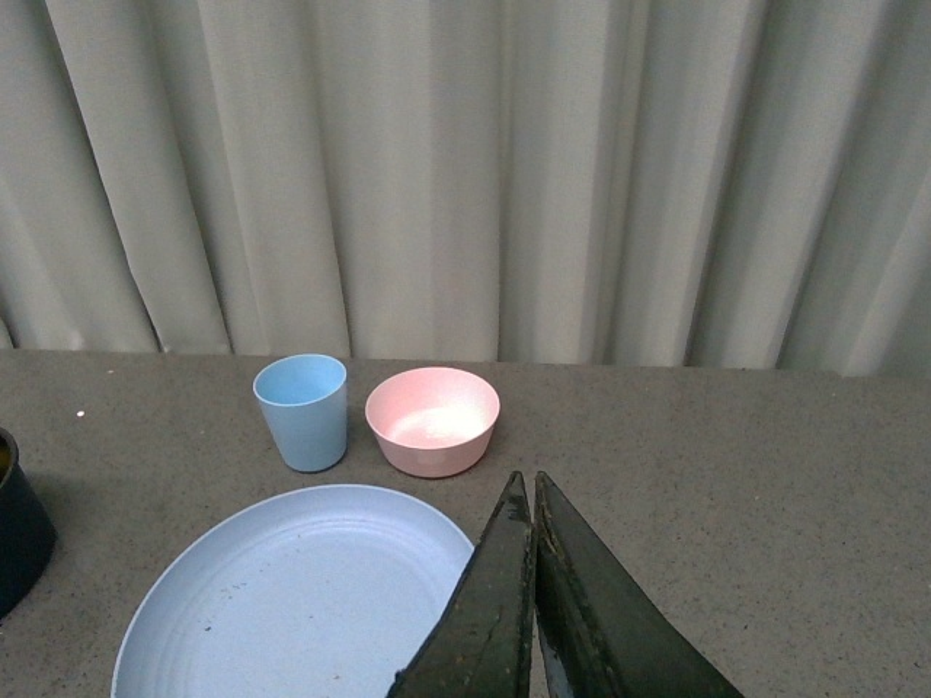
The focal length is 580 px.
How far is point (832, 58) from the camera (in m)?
0.489
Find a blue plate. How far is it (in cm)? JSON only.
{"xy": [290, 582], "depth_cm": 40.6}
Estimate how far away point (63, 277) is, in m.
0.634
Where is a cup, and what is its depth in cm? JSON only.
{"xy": [301, 410], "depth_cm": 46.1}
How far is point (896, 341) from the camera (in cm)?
61.5
